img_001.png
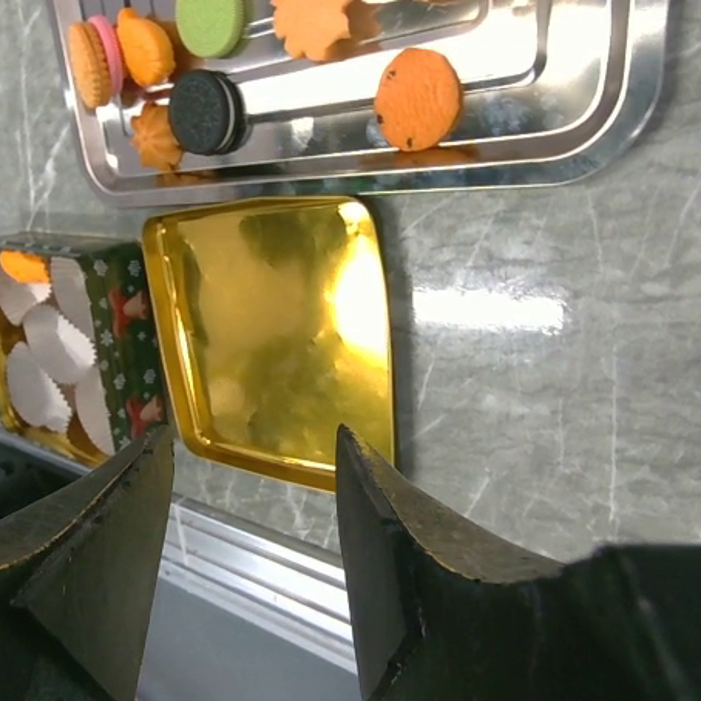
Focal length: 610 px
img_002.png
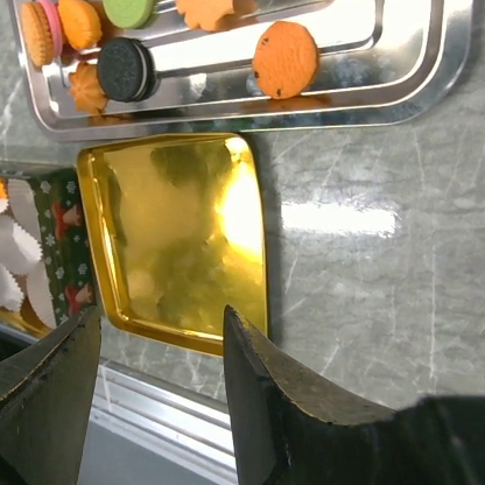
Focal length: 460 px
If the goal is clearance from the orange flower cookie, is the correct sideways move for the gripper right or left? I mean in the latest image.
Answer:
right
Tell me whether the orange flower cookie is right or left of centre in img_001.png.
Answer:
left
